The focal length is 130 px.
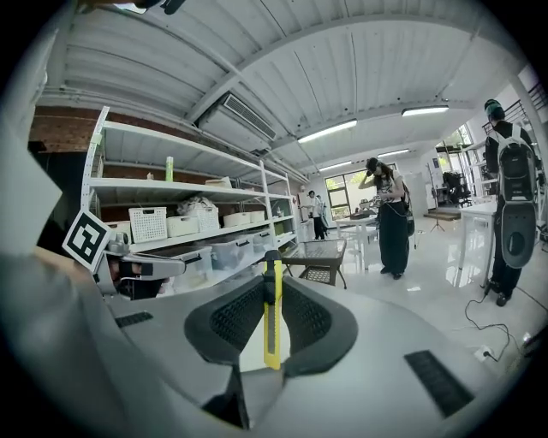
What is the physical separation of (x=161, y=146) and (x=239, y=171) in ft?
3.924

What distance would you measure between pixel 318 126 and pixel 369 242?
309.9 cm

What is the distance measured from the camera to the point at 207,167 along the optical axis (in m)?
1.569

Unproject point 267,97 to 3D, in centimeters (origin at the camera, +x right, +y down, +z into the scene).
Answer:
(-11.3, -193.0, 165.0)

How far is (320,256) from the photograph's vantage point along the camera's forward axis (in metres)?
1.069

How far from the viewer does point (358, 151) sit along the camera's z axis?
352.8 centimetres

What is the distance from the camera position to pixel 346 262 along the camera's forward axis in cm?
224.0

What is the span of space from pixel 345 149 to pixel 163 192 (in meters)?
4.744

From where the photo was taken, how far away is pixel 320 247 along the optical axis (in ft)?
4.352

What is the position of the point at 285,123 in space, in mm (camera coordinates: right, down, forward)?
(198, -1697, 2040)

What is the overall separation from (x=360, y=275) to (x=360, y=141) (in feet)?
12.260

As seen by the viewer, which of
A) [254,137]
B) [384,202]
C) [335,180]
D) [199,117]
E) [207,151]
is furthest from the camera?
[335,180]

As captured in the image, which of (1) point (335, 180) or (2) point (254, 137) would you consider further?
(1) point (335, 180)

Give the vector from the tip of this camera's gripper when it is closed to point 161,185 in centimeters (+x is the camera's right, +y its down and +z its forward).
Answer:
(-82.6, -28.9, 65.4)

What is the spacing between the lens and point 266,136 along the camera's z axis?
90.04 inches

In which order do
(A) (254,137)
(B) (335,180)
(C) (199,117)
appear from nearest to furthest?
(C) (199,117) → (A) (254,137) → (B) (335,180)

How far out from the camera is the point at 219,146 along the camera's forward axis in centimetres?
211.7

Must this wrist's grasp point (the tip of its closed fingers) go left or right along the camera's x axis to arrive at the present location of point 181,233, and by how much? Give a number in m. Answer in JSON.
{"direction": "left", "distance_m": 0.688}

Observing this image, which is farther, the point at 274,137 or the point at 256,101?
the point at 274,137

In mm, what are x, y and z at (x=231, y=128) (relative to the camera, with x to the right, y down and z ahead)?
(-710, -1466, 1839)

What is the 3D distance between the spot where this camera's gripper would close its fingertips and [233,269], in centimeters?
124.6

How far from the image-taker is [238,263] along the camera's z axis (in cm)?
123.4

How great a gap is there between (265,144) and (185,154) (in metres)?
1.766

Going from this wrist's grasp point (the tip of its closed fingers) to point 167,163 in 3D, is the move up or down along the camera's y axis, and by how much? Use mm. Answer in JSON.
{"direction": "up", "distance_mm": 493}

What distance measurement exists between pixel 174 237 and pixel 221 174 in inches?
57.12

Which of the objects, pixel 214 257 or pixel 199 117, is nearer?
pixel 214 257

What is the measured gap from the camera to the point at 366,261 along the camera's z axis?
70.80 inches
